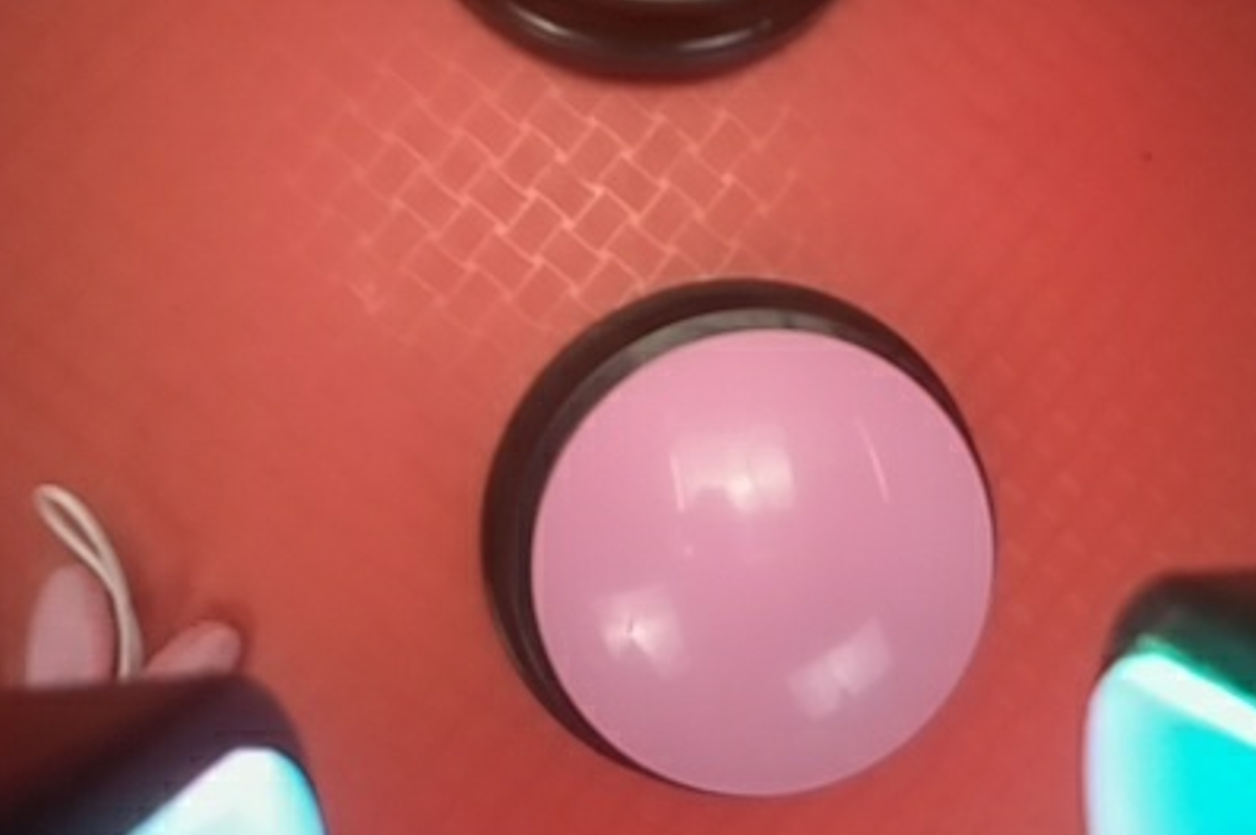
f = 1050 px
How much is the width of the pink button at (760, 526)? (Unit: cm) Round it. Around 7 centimeters
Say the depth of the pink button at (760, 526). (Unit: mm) Around 153 millimeters
